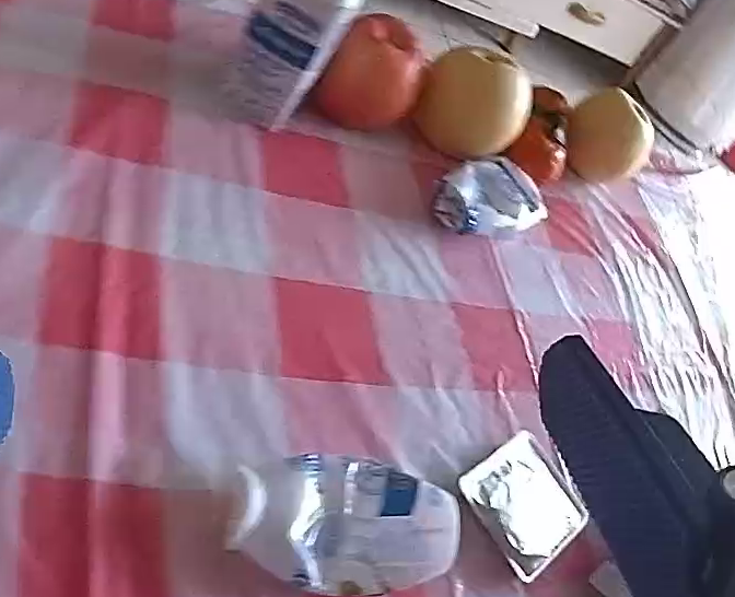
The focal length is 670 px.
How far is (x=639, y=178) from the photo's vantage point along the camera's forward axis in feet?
2.018

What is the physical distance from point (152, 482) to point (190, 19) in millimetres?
317

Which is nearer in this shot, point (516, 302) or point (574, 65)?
point (516, 302)

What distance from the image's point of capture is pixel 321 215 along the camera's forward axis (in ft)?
1.235

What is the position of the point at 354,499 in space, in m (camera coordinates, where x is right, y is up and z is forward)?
(-0.003, -0.082, 0.265)

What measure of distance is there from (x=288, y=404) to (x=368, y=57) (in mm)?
219

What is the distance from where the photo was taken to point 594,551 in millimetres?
336

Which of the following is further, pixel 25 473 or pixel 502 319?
pixel 502 319

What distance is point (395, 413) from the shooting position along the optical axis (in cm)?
32.6

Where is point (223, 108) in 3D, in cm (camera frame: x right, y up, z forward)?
(-8.6, 11.3, 38.5)

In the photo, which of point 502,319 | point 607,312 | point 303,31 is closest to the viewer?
point 303,31

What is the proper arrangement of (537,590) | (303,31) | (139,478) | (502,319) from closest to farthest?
(139,478), (537,590), (303,31), (502,319)

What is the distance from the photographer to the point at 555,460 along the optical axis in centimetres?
35.8

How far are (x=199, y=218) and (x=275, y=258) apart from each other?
44 millimetres

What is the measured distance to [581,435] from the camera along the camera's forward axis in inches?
3.98

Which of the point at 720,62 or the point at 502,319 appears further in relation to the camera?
the point at 720,62

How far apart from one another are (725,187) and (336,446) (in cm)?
65.4

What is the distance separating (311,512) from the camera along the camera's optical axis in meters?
0.251

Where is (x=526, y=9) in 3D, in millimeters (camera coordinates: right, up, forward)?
(431, 727, 1597)

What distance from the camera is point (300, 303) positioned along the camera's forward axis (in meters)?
0.334

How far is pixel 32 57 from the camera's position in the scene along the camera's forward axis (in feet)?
1.079

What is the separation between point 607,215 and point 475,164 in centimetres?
16.5

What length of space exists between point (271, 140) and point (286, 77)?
43 mm
